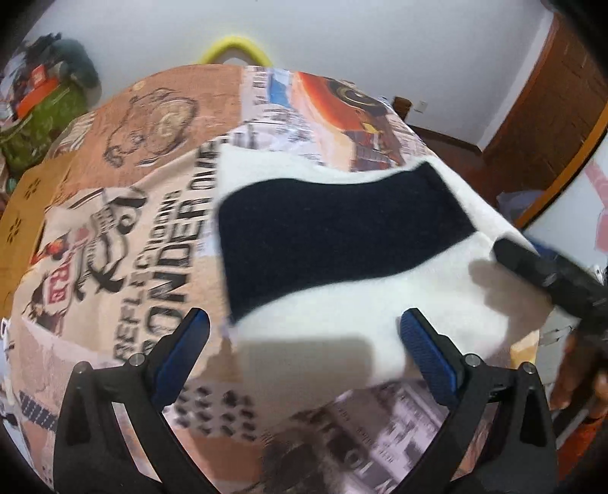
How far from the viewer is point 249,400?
13.8 cm

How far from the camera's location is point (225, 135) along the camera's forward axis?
0.28 m

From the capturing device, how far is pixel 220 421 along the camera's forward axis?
0.12 meters

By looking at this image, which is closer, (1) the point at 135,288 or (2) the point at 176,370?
(2) the point at 176,370

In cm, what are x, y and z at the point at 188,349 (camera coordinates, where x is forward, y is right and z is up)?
(8.1, -4.8, -4.2)

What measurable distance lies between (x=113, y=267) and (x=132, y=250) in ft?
0.10

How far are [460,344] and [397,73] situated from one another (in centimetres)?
158.6

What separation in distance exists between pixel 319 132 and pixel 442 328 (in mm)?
289

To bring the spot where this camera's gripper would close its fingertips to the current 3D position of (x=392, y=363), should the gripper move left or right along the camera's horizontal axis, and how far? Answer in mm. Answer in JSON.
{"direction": "right", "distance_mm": 44}

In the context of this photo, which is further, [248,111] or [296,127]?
[248,111]

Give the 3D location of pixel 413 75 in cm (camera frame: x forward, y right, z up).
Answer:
(109.4, 70.4, 110.4)

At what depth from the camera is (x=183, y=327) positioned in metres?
0.09

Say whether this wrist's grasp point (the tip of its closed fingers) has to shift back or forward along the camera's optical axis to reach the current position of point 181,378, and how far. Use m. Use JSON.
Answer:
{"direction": "back", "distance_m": 0.060}

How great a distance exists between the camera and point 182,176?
26.2 centimetres

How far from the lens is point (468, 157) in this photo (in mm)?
1591

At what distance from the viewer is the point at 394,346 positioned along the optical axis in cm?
10.4

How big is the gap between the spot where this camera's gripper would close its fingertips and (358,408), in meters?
0.10

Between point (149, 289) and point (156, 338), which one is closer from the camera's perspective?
point (156, 338)

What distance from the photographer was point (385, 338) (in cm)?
10.7

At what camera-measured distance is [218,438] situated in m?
0.12

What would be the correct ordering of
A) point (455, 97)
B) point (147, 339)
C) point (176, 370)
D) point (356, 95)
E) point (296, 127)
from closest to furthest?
point (176, 370)
point (147, 339)
point (296, 127)
point (356, 95)
point (455, 97)

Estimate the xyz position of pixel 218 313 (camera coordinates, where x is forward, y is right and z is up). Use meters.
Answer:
(0.171, -0.068, -0.053)

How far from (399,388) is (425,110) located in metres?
1.82

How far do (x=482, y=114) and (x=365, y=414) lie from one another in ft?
7.47

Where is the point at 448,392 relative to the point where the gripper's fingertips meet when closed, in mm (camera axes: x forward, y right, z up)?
(-75, 49, -14)

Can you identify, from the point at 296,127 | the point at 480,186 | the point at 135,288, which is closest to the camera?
the point at 135,288

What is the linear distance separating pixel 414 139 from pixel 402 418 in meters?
0.47
